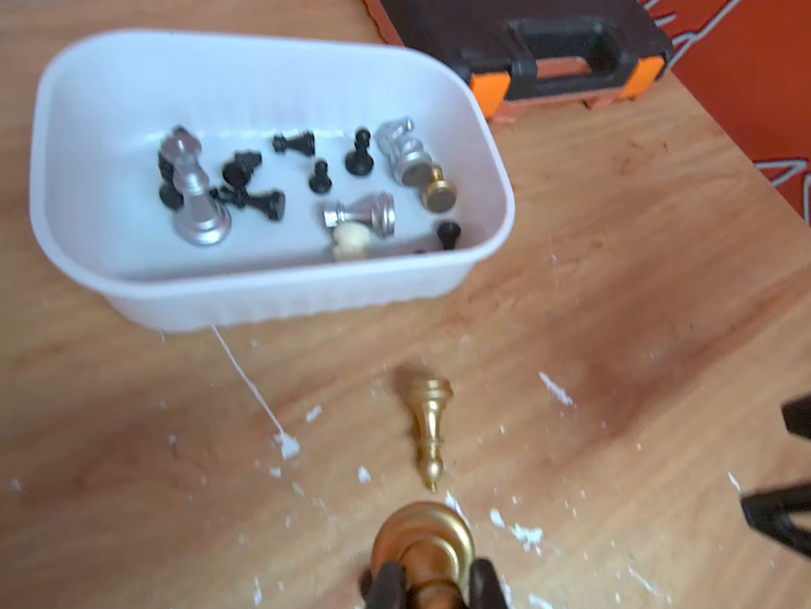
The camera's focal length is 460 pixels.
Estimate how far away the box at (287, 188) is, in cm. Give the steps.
Real span ~ 24.5 cm
Opposite edges: (29, 174), (514, 201)
Apparent span = sqrt((514 - 29)**2 + (201 - 174)**2) = 486 px
Depth = focal length * real span / apparent span = 460 * 24.5 / 486 = 23.2 cm
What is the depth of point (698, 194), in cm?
45.2
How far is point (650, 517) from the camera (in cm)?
29.2
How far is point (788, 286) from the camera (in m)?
0.43
